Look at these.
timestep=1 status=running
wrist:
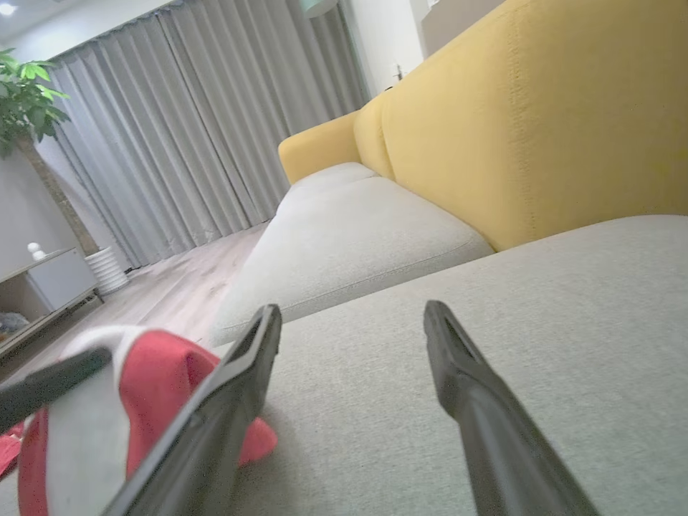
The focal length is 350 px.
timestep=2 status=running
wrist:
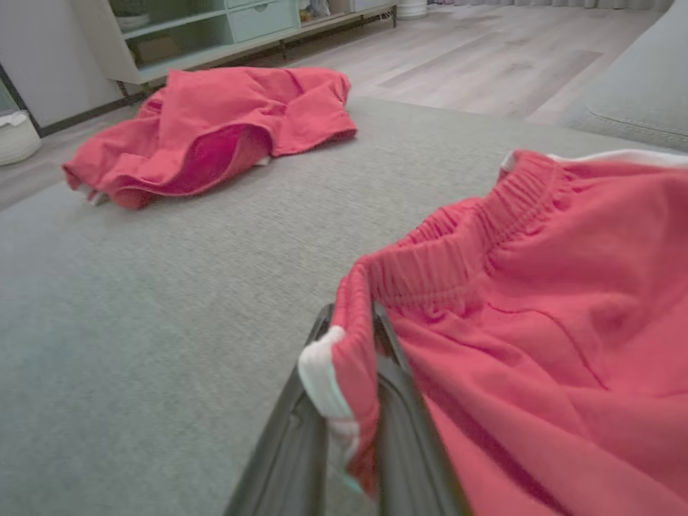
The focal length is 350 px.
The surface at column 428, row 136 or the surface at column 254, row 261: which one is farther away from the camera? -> The surface at column 428, row 136
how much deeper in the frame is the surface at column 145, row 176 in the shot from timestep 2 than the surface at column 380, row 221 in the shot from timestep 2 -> 62 mm
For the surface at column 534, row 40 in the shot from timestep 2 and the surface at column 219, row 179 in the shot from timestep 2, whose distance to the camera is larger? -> The surface at column 534, row 40 in the shot from timestep 2
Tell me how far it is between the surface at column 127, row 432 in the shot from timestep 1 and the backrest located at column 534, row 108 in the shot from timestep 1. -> 585 mm
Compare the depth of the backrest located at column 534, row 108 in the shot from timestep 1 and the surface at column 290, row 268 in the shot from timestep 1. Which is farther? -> The surface at column 290, row 268 in the shot from timestep 1
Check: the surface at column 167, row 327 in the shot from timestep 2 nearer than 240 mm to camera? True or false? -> True
